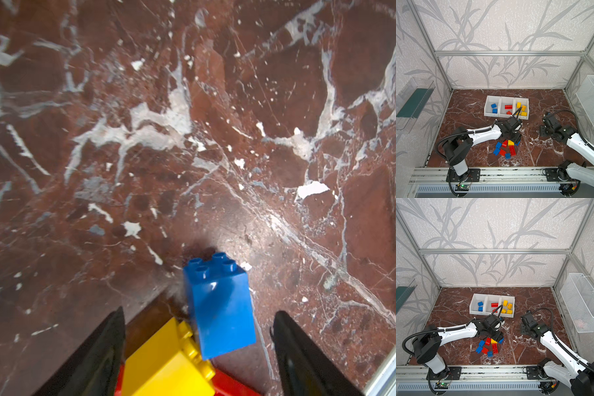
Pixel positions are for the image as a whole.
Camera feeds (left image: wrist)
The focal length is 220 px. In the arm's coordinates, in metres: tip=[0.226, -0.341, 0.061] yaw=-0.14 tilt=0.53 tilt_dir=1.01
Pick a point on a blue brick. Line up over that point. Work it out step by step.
Blue brick: pixel (217, 306)
Going straight down, the gripper lands at: (183, 293)
Offset right in the image: about 0.017 m
Offset up in the image: about -0.004 m
Image right, in the arm's axes = (cos(yaw), sin(yaw)) = (cos(-0.14), sin(-0.14)) = (0.990, -0.140)
Image up, in the arm's axes = (-sin(yaw), cos(yaw)) = (0.140, 0.990)
Move = offset right * image right + offset up * image up = 0.017 * (0.990, -0.140) + (-0.004) * (0.140, 0.990) = (0.016, -0.006) m
Goal = tip + move = (0.226, -0.341) + (0.016, -0.006) = (0.242, -0.347) m
Length of the move = sqrt(0.016^2 + (-0.006)^2) = 0.017 m
Lined up to begin with (within 0.02 m)? 0.017 < 0.02, so yes
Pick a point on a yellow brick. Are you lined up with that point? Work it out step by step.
Yellow brick: pixel (168, 363)
Going straight down, the gripper lands at: (183, 293)
Offset right in the image: about -0.010 m
Offset up in the image: about -0.029 m
Image right, in the arm's axes = (cos(yaw), sin(yaw)) = (cos(-0.14), sin(-0.14)) = (0.990, -0.140)
Image up, in the arm's axes = (-sin(yaw), cos(yaw)) = (0.140, 0.990)
Move = offset right * image right + offset up * image up = -0.010 * (0.990, -0.140) + (-0.029) * (0.140, 0.990) = (-0.014, -0.027) m
Goal = tip + move = (0.226, -0.341) + (-0.014, -0.027) = (0.212, -0.368) m
Length of the move = sqrt((-0.014)^2 + (-0.027)^2) = 0.030 m
Lined up (within 0.02 m)? 0.030 >= 0.02, so no
